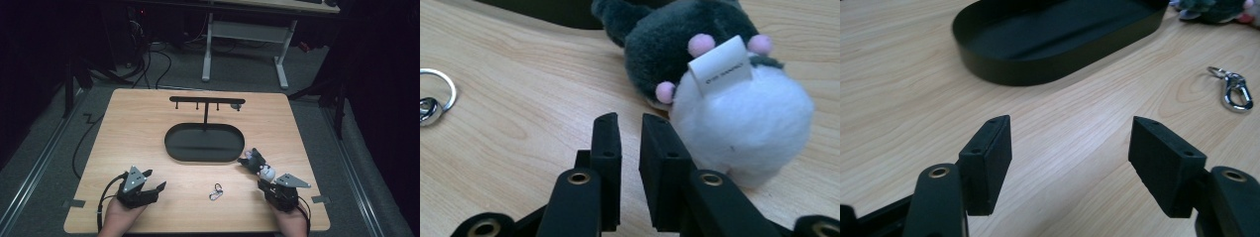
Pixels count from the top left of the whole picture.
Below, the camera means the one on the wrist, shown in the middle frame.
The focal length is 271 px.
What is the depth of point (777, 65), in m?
0.10
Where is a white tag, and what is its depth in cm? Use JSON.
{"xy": [721, 65], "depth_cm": 8.9}
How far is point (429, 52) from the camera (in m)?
0.20
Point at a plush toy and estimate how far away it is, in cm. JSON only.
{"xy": [717, 81], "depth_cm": 9.2}
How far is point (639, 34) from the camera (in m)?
0.13
